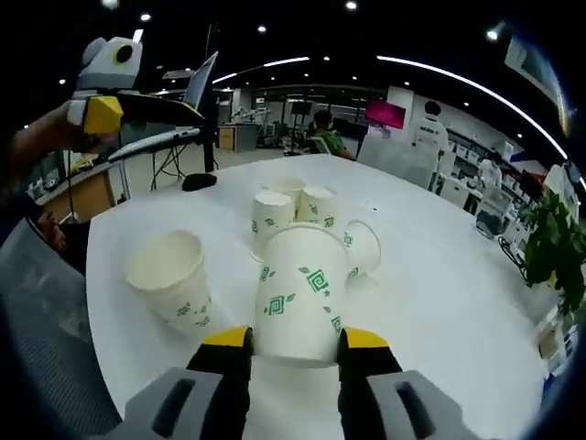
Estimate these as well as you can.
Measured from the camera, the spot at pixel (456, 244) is 38 cm away.
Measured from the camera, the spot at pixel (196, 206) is 38 cm away.
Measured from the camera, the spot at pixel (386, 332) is 18 cm away.
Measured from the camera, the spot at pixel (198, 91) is 37 cm away.
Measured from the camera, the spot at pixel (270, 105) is 467 cm away.
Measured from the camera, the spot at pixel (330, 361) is 8 cm away.
